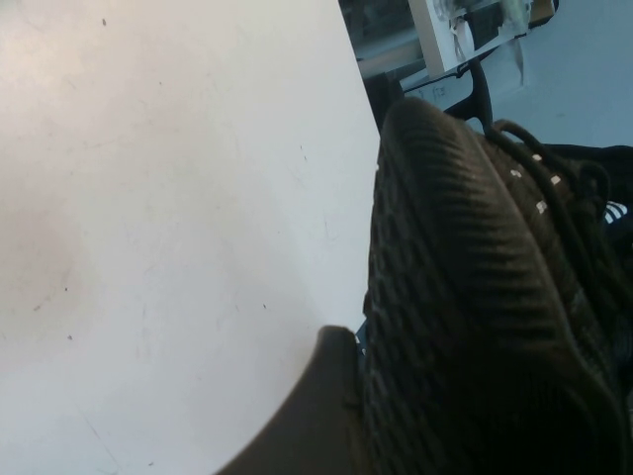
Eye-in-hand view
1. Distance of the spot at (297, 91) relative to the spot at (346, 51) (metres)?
They're about 0.153 m apart.
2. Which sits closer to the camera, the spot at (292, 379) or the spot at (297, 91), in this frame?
It looks like the spot at (292, 379) is nearer.
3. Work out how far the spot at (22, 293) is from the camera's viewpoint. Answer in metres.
The camera is 0.293 m from the spot at (22, 293).
